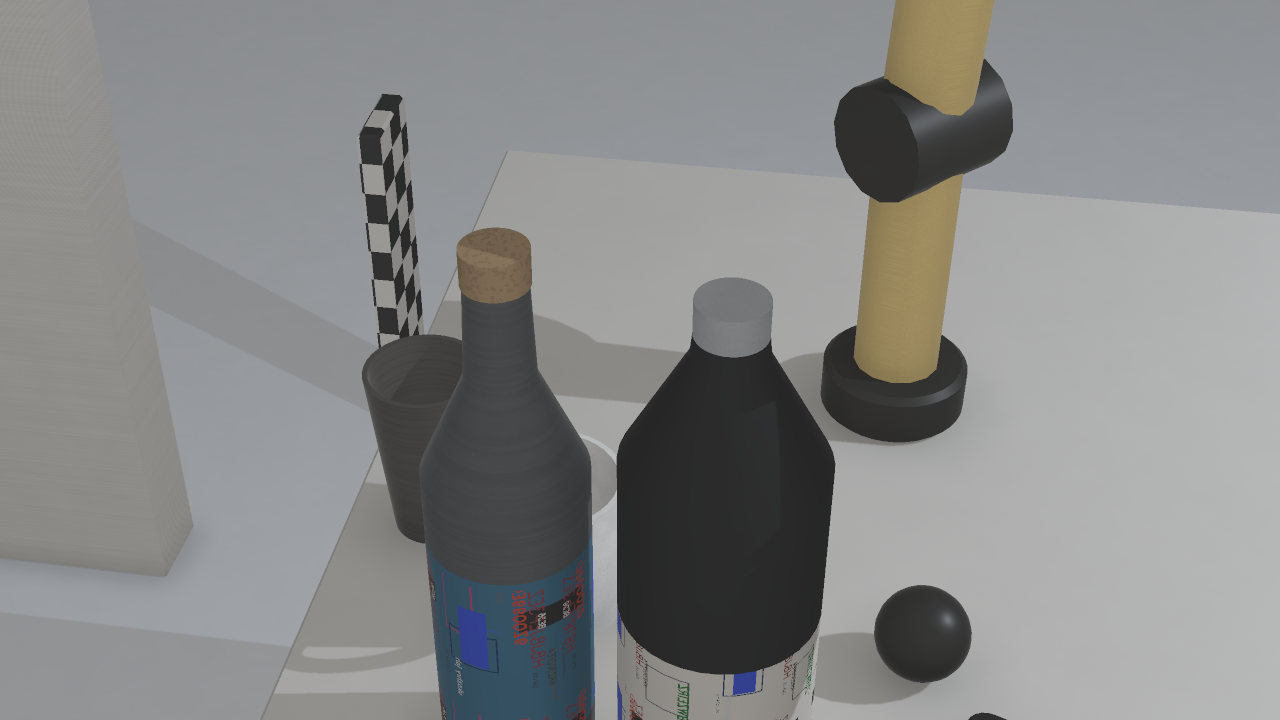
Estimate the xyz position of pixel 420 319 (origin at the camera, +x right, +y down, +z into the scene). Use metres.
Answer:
(-0.315, -0.058, 2.467)

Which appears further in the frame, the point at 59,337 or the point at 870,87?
the point at 59,337

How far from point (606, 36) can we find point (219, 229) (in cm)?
96.3

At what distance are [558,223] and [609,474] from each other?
0.378 metres

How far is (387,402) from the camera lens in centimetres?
92.1

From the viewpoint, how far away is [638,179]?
1320 mm

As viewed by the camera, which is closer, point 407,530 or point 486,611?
point 486,611

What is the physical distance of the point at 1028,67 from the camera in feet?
10.965

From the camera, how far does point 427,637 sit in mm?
931

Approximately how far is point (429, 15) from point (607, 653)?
2.761 metres

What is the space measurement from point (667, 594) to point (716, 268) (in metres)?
0.562

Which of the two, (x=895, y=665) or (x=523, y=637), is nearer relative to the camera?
(x=523, y=637)

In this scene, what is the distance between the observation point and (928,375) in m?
1.063

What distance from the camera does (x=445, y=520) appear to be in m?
0.739

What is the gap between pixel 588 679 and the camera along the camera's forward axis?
821 millimetres

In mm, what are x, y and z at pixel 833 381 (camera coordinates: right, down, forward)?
(120, 13, 1066)

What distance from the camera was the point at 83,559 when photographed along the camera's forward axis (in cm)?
219.3
